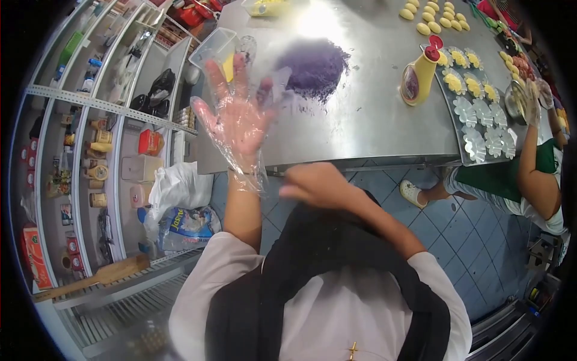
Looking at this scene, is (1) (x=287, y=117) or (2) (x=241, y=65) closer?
(2) (x=241, y=65)

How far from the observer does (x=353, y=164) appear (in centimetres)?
128.4

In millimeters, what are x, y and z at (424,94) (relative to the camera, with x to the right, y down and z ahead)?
(327, -228, 331)

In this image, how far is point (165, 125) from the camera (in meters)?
1.28

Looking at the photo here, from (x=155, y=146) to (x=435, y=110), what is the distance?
1.81m

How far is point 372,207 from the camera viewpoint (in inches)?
12.04

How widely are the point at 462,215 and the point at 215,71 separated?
1.80m

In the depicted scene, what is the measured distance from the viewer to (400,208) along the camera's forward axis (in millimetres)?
1197

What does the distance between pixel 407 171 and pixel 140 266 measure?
2094 mm

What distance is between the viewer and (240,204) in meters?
0.34

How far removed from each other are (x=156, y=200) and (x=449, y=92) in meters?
1.65

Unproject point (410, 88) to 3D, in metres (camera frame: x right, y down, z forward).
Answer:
(0.309, -0.256, 0.363)

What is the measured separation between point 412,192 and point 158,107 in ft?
7.65

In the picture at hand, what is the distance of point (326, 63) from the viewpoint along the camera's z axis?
44.0 cm

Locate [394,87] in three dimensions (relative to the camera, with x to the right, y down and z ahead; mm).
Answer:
(305, -296, 437)

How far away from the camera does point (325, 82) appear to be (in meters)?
0.47

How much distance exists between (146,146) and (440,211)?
8.059 ft

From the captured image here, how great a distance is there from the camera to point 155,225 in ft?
3.32

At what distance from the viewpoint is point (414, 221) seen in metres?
1.19
